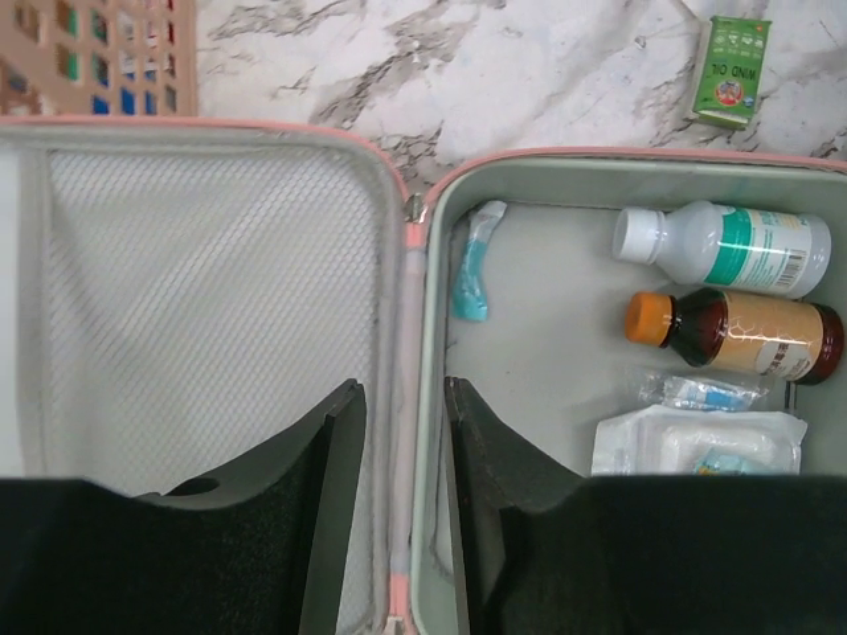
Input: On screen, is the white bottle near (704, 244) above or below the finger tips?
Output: above
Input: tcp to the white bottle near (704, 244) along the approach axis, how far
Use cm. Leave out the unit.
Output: 11.8
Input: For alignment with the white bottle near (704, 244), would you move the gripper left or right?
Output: right
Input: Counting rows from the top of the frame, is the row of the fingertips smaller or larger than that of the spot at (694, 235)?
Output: larger
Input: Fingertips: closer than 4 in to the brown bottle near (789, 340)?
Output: no
